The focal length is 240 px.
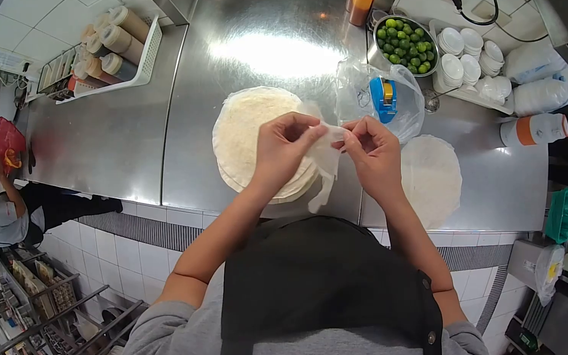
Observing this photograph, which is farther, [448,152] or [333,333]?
[448,152]

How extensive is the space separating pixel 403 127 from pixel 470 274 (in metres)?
1.855

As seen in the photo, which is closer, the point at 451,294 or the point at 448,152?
the point at 451,294

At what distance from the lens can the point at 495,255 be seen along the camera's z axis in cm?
136.0

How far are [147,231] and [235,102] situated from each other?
1526 millimetres

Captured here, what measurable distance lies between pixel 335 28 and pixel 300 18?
107mm

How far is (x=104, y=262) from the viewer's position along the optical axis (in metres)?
1.703

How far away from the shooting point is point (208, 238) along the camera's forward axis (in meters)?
0.341

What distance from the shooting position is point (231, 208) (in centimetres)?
33.9

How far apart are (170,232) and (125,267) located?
2.343ft

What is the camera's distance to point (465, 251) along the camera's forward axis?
1.474 meters

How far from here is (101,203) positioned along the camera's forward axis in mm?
1524

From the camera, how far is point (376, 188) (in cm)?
29.7

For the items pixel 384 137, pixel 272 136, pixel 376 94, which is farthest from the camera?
pixel 376 94

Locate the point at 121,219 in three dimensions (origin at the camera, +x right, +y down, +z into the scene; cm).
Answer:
(-138.7, 33.9, 162.9)

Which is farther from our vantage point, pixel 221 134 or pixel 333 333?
pixel 221 134

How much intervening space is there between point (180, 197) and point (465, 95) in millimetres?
874

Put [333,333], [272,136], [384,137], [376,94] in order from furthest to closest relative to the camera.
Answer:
[376,94]
[272,136]
[384,137]
[333,333]

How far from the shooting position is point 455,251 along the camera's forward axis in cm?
149.4

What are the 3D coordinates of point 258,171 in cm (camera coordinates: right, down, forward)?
(-3.5, -0.9, 32.4)

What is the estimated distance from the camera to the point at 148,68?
575mm

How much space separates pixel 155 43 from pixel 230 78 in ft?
1.010

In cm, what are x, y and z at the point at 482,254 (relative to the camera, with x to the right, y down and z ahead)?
(172.3, 64.7, 139.7)
